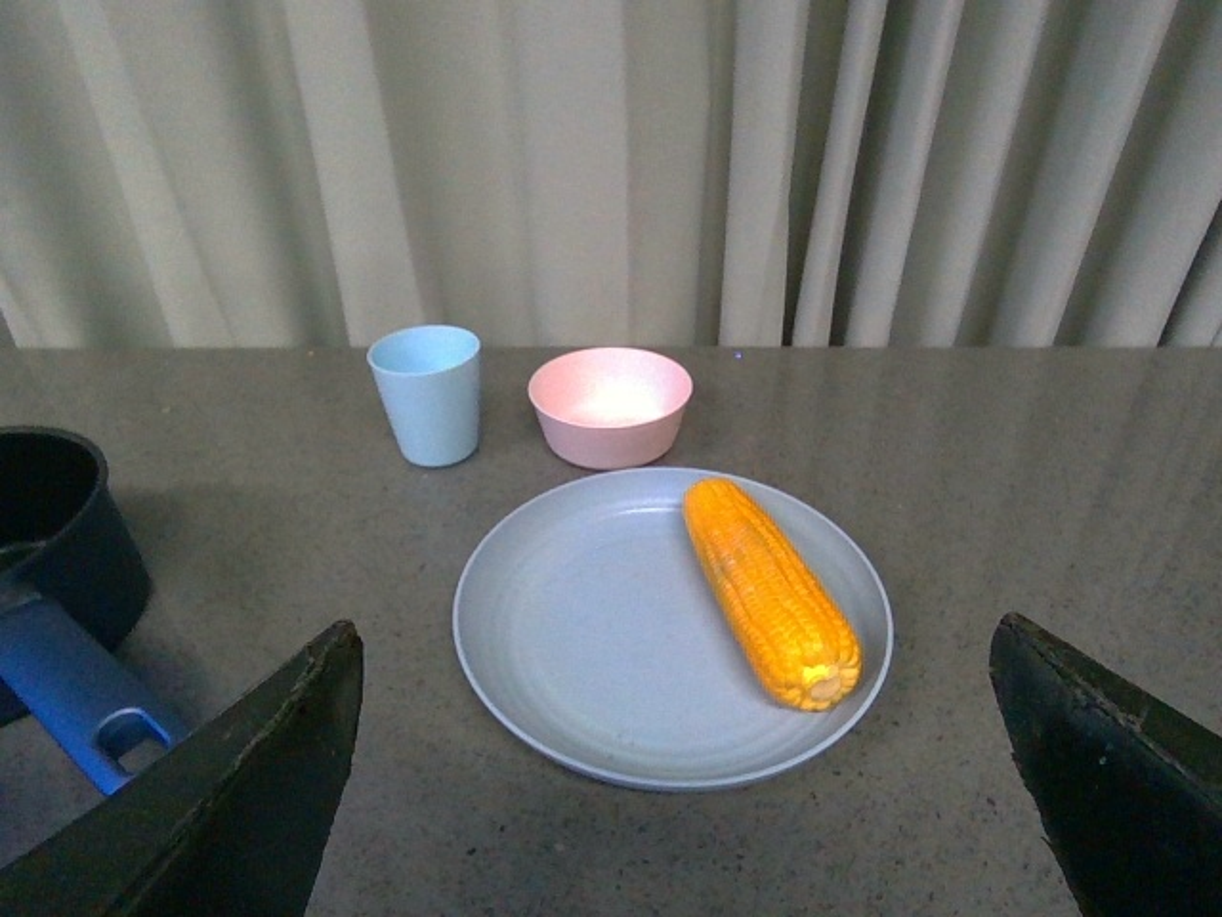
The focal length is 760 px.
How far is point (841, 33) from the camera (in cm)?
56.7
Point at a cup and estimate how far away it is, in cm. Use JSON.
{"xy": [440, 383], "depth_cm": 50.2}
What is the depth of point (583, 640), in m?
0.402
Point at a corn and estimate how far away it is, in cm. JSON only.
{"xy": [799, 644], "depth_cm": 34.4}
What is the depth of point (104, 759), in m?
0.249
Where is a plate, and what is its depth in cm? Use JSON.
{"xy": [596, 644], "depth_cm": 39.9}
